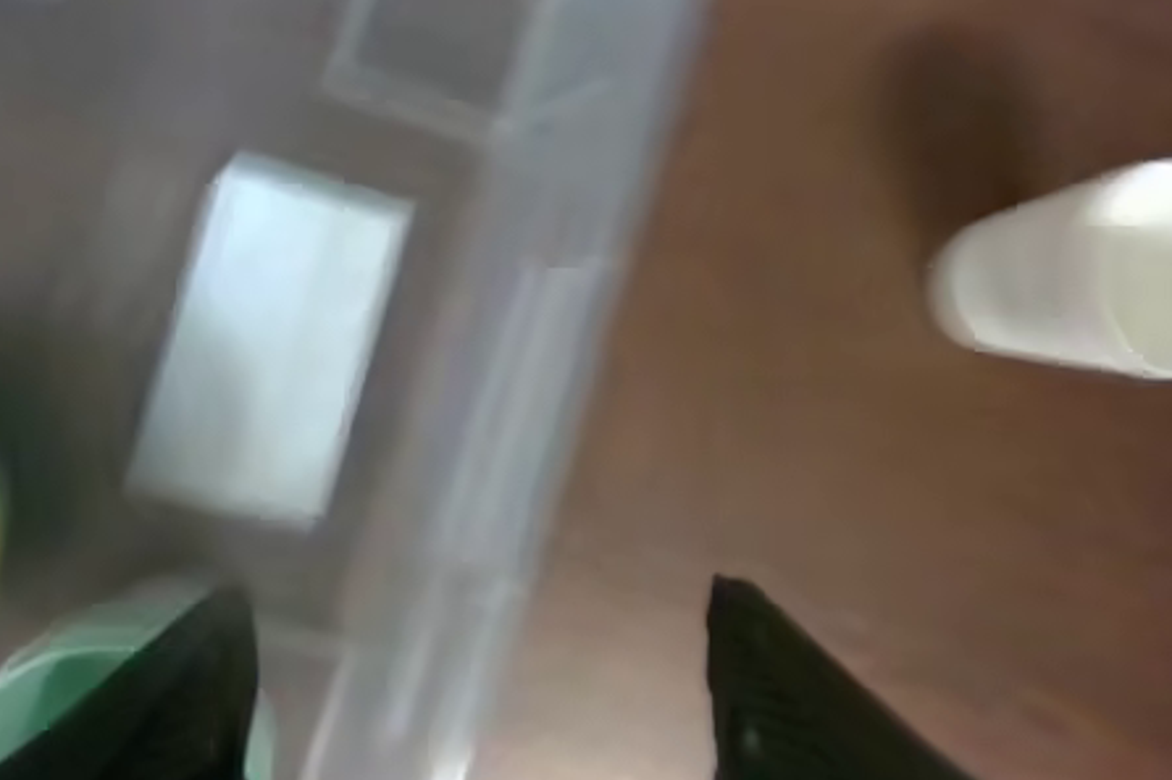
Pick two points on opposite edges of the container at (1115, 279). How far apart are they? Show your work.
Physical span ~ 6.9 cm
Edges: (1107, 174), (1107, 368)
Span in pixels = 368 - 174 = 194 px
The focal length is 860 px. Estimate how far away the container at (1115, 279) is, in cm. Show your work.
Distance = focal length * physical span / span in pixels = 860 * 6.9 / 194 = 30.6 cm
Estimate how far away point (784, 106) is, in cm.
36.1
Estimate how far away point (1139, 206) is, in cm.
30.6
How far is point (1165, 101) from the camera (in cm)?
39.6
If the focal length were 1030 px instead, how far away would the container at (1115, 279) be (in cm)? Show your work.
Distance = focal length * physical span / span in pixels = 1030 * 6.9 / 194 = 36.6 cm
